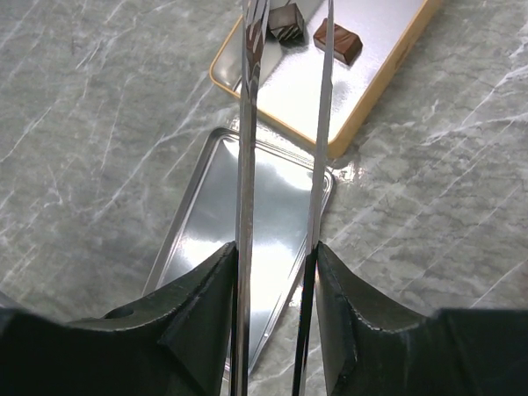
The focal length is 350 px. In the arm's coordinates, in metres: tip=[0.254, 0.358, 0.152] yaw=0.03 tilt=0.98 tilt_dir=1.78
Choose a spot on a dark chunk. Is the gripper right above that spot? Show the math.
Dark chunk: at (348, 44)
Where the gripper would land: (328, 245)
Gap right in the image: about 0.021 m
Gap up in the image: about 0.157 m
Image right, in the arm's axes = (cos(yaw), sin(yaw)) = (cos(0.03), sin(0.03)) = (1.000, 0.030)
Image up, in the arm's axes = (-sin(yaw), cos(yaw)) = (-0.030, 1.000)
Move = gap right * image right + gap up * image up = 0.021 * (1.000, 0.030) + 0.157 * (-0.030, 1.000) = (0.016, 0.158) m
Target = tip + move = (0.254, 0.358) + (0.016, 0.158) = (0.270, 0.516) m
Distance to move = sqrt(0.016^2 + 0.158^2) = 0.159 m
Lined up (within 0.02 m)? 0.159 >= 0.02, so no
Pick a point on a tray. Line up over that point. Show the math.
Tray: at (389, 26)
Where the gripper would land: (328, 245)
Gap right in the image: about 0.053 m
Gap up in the image: about 0.177 m
Image right, in the arm's axes = (cos(yaw), sin(yaw)) = (cos(0.03), sin(0.03)) = (1.000, 0.030)
Image up, in the arm's axes = (-sin(yaw), cos(yaw)) = (-0.030, 1.000)
Move = gap right * image right + gap up * image up = 0.053 * (1.000, 0.030) + 0.177 * (-0.030, 1.000) = (0.048, 0.179) m
Target = tip + move = (0.254, 0.358) + (0.048, 0.179) = (0.302, 0.537) m
Distance to move = sqrt(0.048^2 + 0.179^2) = 0.185 m
Lined up to begin with (within 0.02 m)? 0.185 >= 0.02, so no
